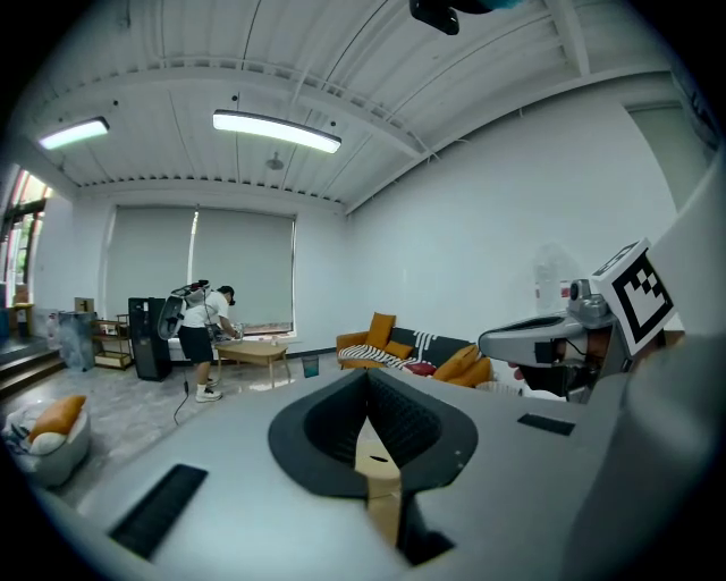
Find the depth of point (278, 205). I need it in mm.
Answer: about 2729 millimeters
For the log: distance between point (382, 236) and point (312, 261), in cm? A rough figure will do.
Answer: about 136 centimeters
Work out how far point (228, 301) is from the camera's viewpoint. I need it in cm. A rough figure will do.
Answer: about 181 centimeters
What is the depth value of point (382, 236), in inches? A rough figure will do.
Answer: about 100 inches
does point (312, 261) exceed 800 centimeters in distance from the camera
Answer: no
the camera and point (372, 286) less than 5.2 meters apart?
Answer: yes
